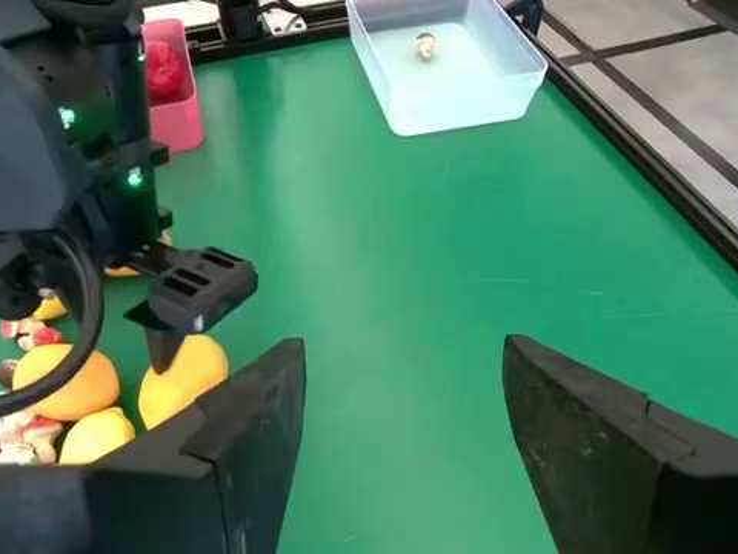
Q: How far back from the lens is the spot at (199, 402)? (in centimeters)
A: About 7 cm.
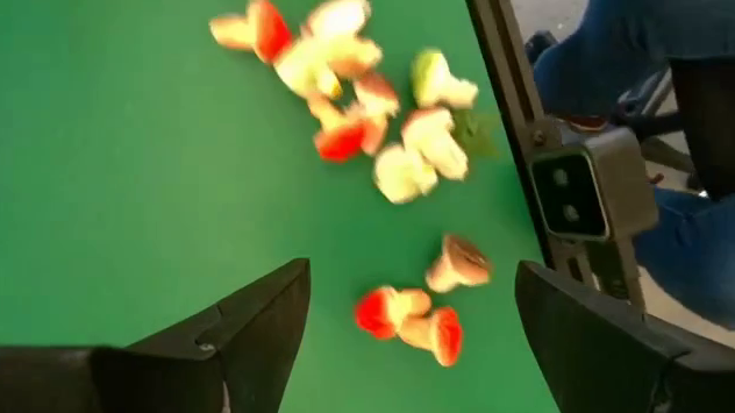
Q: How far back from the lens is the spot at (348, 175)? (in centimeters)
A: About 21 cm.
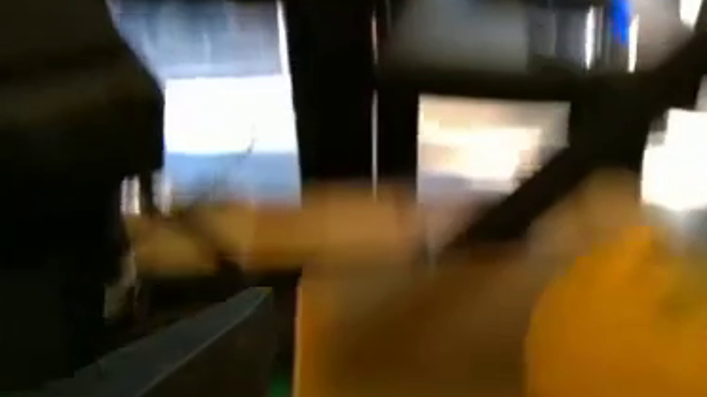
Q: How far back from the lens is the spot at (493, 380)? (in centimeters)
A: About 26 cm.
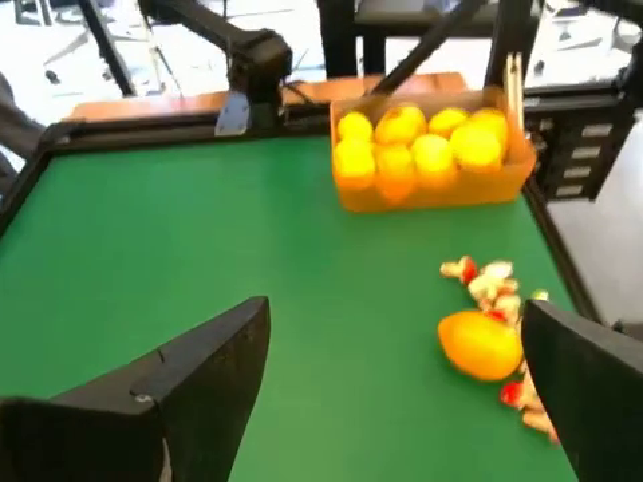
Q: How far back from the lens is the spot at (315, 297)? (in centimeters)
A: About 49 cm.
